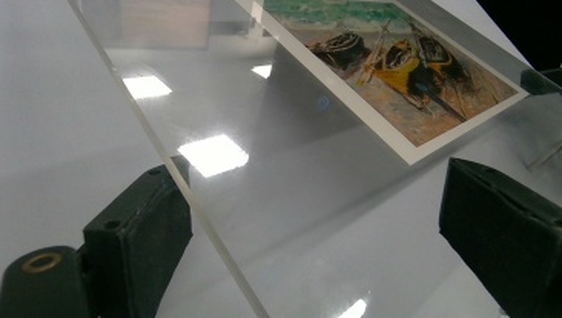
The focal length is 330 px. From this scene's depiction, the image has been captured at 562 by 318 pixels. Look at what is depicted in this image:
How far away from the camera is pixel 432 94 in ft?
0.588

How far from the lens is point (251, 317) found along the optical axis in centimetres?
12.2

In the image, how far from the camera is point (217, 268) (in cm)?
12.5

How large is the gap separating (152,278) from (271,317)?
69mm

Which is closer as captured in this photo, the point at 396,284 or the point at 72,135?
the point at 72,135

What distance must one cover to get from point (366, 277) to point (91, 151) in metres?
0.129

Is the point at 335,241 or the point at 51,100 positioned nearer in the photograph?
the point at 51,100

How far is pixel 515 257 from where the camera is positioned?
6.9cm

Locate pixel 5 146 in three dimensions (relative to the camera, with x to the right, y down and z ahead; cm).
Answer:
(-9.4, -0.4, 11.3)

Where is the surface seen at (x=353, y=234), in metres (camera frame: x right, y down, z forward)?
(0.036, 0.037, 0.163)

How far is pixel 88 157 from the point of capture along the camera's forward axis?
12.4 cm

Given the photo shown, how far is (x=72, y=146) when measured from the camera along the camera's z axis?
0.403 ft

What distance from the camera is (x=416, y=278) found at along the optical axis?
0.554ft

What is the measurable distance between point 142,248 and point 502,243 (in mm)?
75

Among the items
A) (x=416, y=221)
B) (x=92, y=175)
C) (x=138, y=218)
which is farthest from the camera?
(x=416, y=221)

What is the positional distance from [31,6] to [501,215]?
190 mm

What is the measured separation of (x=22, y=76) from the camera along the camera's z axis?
128 millimetres

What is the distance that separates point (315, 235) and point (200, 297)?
52 millimetres

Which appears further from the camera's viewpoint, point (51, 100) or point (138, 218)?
point (51, 100)

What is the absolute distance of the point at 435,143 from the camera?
14.4cm

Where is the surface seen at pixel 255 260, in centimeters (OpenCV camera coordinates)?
(-1.0, 3.9, 12.9)

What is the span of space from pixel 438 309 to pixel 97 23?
212mm

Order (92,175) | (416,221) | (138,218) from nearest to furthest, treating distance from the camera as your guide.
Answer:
(138,218) → (92,175) → (416,221)
